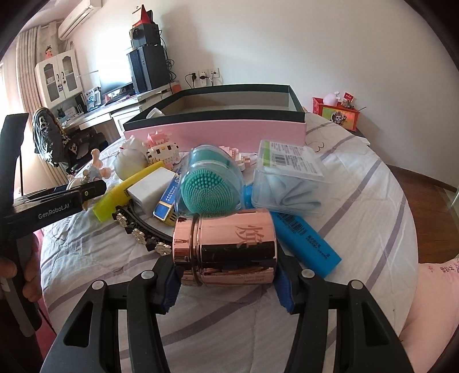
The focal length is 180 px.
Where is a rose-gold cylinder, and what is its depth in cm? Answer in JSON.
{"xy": [235, 249], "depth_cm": 8.7}
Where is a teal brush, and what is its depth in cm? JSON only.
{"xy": [206, 194], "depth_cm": 11.2}
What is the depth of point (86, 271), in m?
0.11
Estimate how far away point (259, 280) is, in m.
0.09
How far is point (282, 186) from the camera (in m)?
0.12
